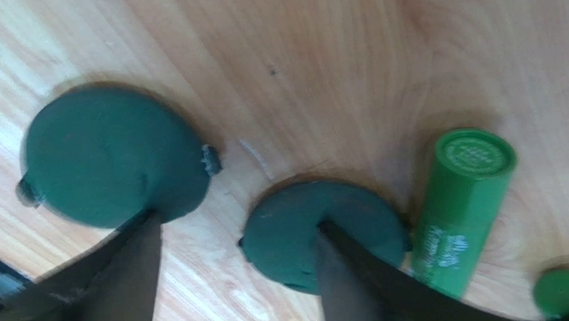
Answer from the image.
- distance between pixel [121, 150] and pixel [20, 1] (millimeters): 43
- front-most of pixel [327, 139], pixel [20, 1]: pixel [20, 1]
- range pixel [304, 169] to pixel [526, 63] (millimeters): 60
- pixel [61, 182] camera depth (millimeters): 127
